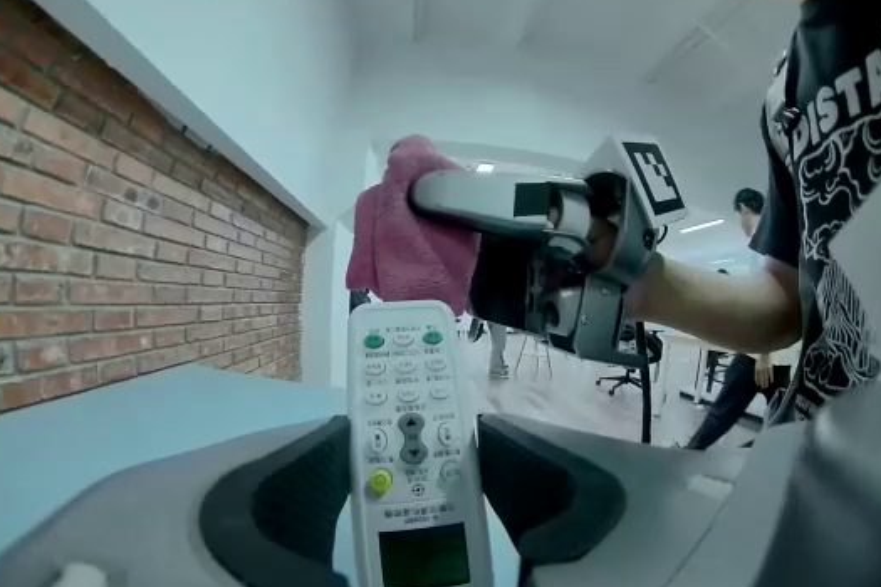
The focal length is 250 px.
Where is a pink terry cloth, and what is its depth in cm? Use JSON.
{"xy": [408, 257], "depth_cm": 13.5}
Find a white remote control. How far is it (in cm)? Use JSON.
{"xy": [418, 426], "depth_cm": 8.4}
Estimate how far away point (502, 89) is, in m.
1.629
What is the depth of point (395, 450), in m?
0.080
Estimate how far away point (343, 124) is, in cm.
161.0
